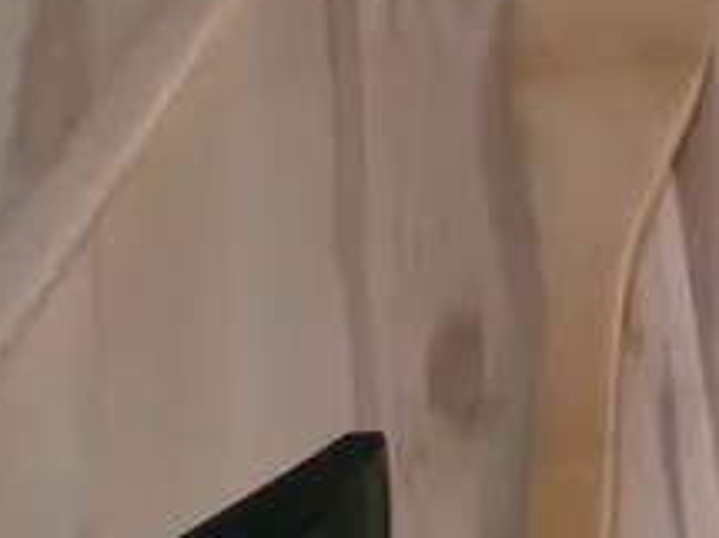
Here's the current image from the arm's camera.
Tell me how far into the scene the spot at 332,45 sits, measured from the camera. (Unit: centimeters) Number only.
34.4
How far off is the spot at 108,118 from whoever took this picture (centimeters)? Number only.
36.6
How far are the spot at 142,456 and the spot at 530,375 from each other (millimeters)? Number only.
117
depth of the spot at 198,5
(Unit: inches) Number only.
14.4
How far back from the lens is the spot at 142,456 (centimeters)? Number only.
32.8
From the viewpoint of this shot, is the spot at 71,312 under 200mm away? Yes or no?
no
